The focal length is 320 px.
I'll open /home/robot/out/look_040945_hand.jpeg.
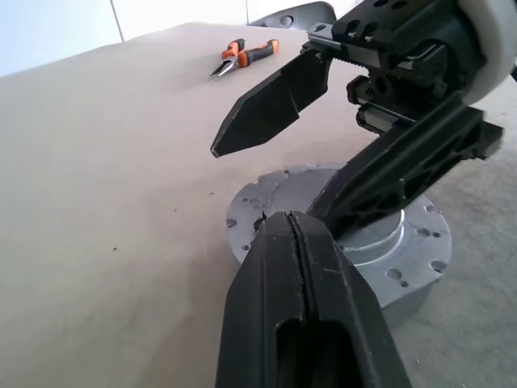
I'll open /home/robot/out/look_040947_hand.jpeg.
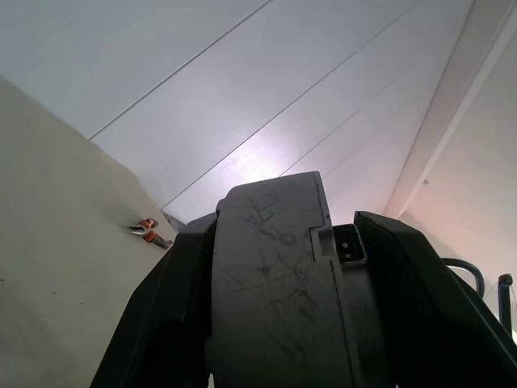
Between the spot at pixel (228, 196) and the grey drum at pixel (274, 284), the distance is 3.5 cm.
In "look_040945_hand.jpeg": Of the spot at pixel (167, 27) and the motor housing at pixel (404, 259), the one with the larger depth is the spot at pixel (167, 27).
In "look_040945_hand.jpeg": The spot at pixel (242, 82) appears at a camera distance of 39.0 cm.
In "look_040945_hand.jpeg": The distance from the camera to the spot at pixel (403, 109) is 13.7 cm.
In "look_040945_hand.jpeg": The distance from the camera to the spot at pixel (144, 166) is 24.9 cm.
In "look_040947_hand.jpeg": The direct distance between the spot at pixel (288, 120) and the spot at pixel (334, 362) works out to 98.4 cm.
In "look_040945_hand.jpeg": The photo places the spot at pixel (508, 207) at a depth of 18.4 cm.
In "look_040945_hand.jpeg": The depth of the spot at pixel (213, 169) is 24.0 cm.
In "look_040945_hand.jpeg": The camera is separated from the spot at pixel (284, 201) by 14.5 cm.
